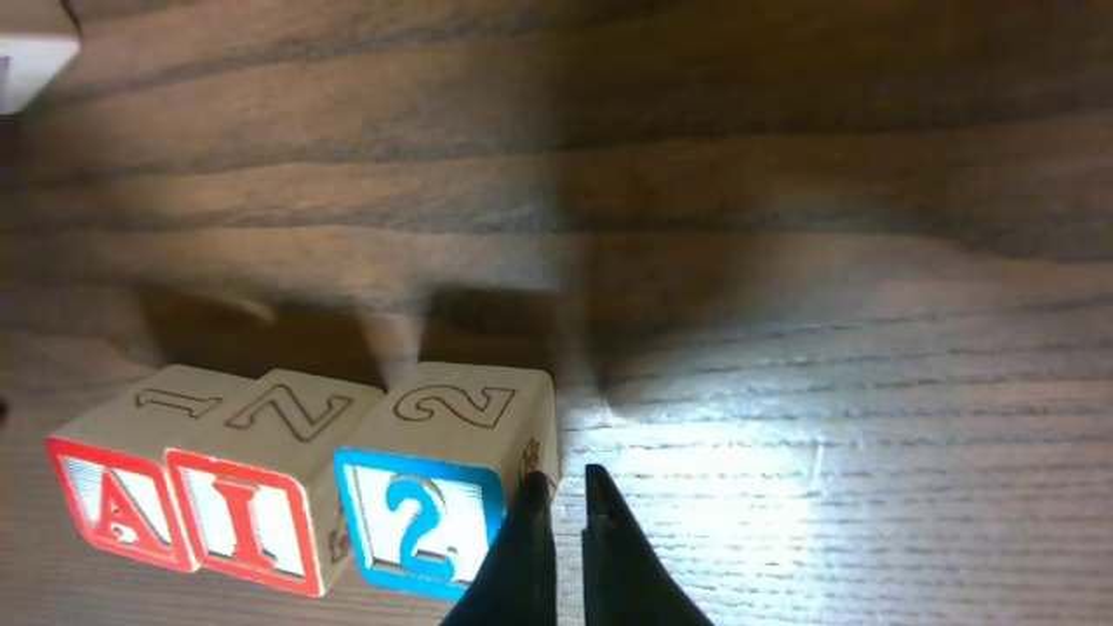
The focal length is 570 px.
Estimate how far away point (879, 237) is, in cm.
8.5
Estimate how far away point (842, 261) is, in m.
0.088
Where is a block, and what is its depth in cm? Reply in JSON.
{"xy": [446, 446], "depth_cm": 9.0}
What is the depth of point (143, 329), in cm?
13.4
